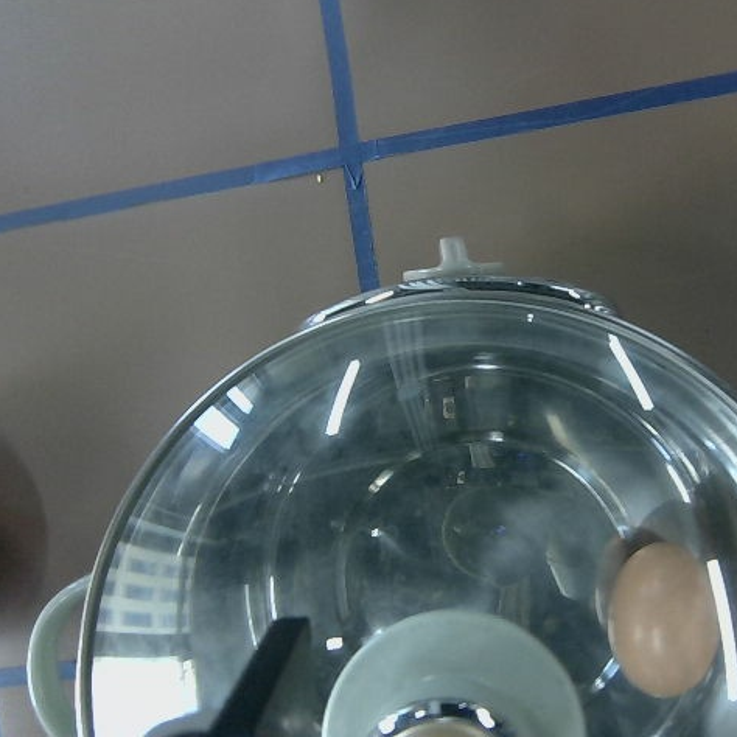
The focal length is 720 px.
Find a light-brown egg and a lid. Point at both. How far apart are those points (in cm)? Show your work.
Light-brown egg: at (663, 627), depth: about 27.5 cm
Lid: at (487, 450), depth: about 31.3 cm
Offset across the image: about 9.2 cm
Depth offset = 31.3 - 27.5 = 3.8 cm
Straight-line distance = sqrt(offset across the image^2 + depth offset^2) = sqrt(9.2^2 + 3.8^2) = 10.0 cm
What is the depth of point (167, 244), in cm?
36.9
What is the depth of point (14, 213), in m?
0.376
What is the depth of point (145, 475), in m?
0.224
